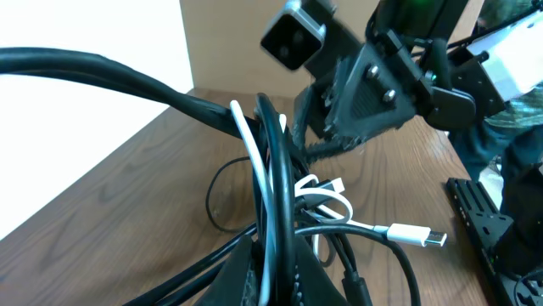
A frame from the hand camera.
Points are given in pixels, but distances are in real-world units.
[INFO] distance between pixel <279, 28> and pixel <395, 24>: 103 mm
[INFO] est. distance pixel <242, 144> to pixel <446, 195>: 458 mm
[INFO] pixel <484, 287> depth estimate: 387 mm
